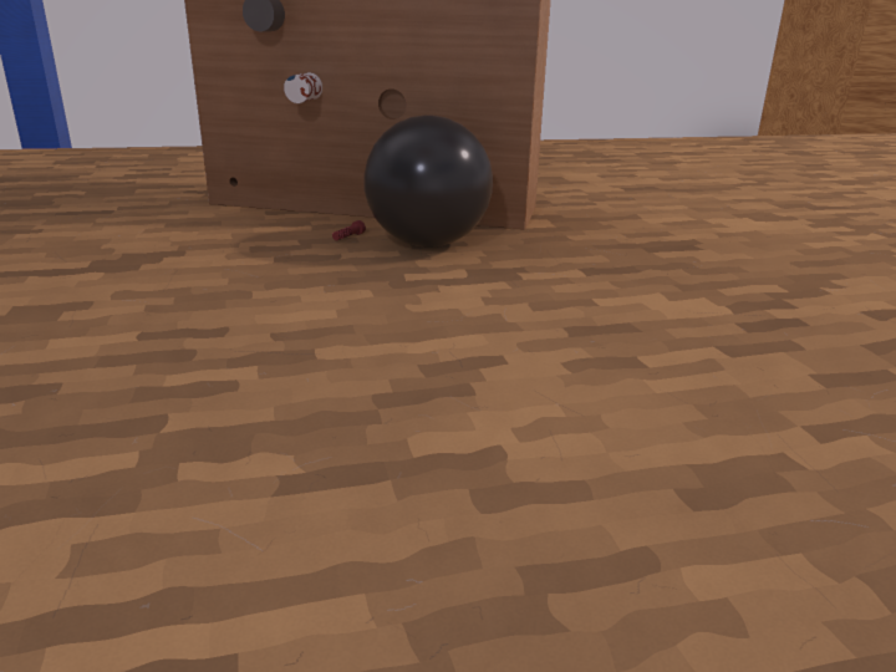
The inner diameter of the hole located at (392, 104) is 1.7 centimetres.
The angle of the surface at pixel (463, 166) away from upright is 25 degrees.
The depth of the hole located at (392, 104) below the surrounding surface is 0.6 centimetres.
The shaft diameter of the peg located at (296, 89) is 1.5 centimetres.
